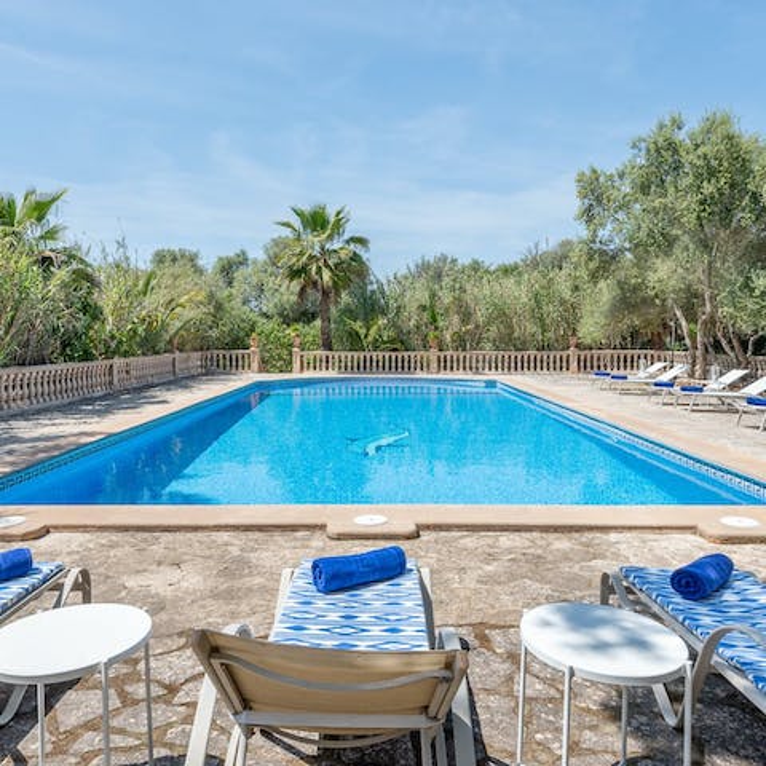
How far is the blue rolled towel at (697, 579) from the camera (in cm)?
293.6
